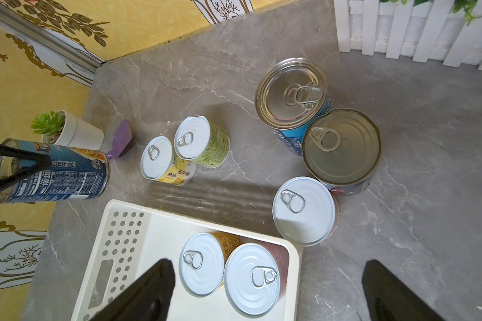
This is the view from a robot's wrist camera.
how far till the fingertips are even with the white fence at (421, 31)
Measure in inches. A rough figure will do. Approximately 9 inches.
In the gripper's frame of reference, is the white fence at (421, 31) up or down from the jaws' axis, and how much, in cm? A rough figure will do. The gripper should go 10 centimetres up.
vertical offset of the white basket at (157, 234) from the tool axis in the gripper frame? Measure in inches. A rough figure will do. Go 9 inches down.
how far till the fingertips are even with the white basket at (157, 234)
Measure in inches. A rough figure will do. Approximately 9 inches.
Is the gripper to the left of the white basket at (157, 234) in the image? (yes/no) No.
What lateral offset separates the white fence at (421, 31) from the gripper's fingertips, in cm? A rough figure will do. I'd say 20 centimetres right.
